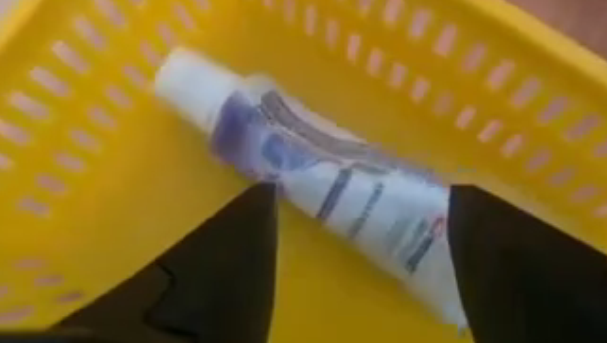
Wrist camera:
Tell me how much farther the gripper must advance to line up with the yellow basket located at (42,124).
0.033 m
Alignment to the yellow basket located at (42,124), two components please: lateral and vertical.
Left 0.071 m; up 0.005 m
